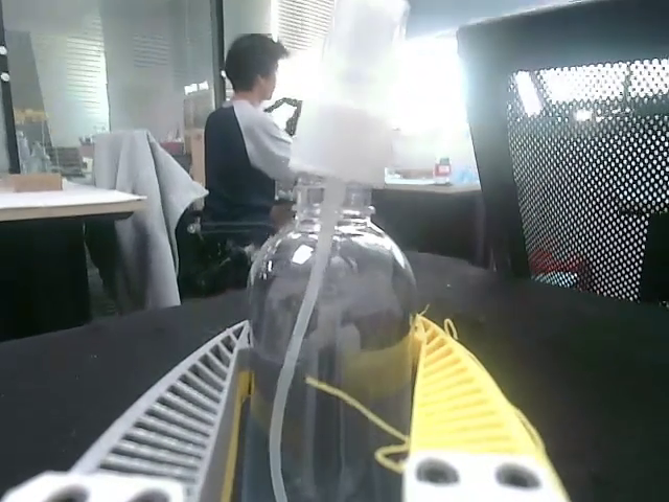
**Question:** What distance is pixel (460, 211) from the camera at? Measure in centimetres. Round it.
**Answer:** 203cm, roughly.

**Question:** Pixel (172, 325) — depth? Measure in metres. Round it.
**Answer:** 0.34m from the camera.

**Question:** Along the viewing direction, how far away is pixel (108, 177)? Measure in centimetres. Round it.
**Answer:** Estimated at 167cm.

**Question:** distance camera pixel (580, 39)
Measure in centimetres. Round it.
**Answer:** Depth: 32cm.

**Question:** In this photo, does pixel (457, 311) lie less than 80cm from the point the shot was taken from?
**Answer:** yes

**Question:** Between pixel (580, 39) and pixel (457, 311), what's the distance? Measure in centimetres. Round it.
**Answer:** Just about 21cm.

